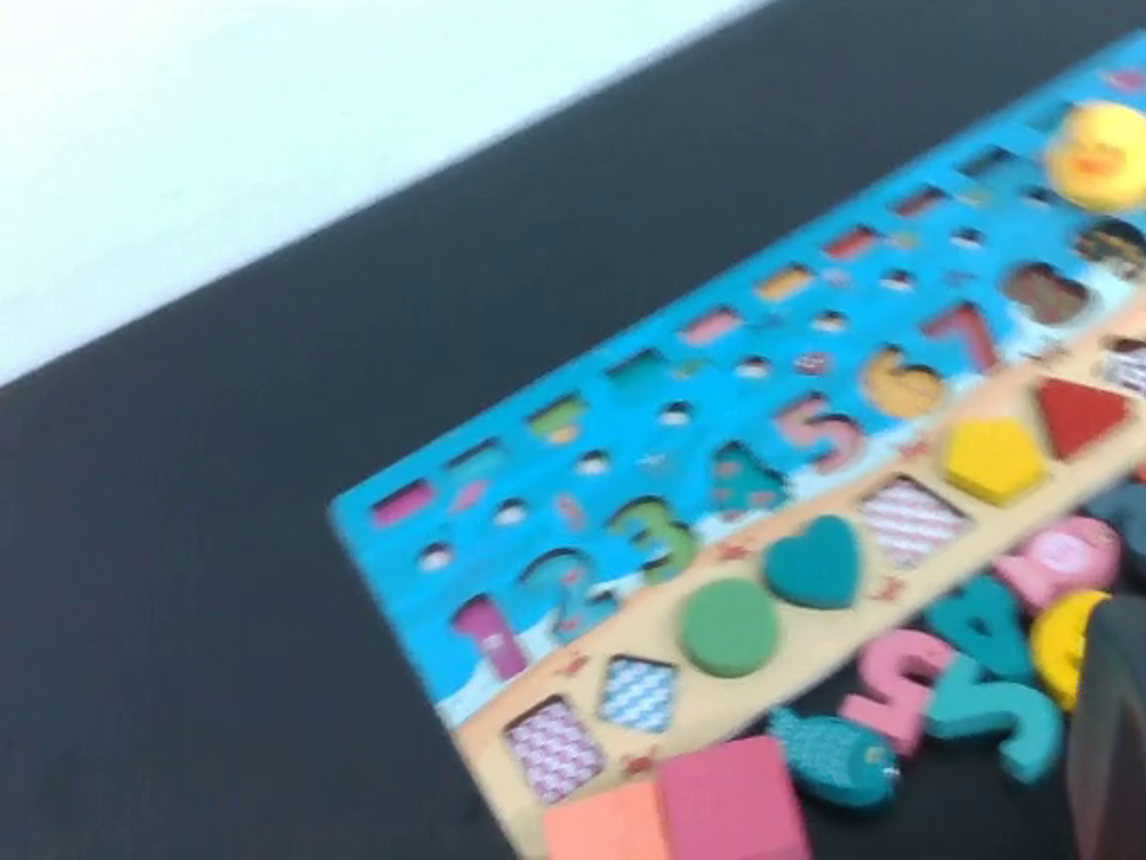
What is the direct line distance between the flat yellow pentagon located at (993, 459) and the board located at (427, 474) (meters)? Roughly is fine. -> around 0.22 meters
Please report the distance between the lens and the flat yellow pentagon. Report lengths in meters. Roughly is fine. -> around 0.47 meters
Measure the width of the flat yellow pentagon from the image. Report lengths in meters. Roughly is fine. -> around 0.04 meters
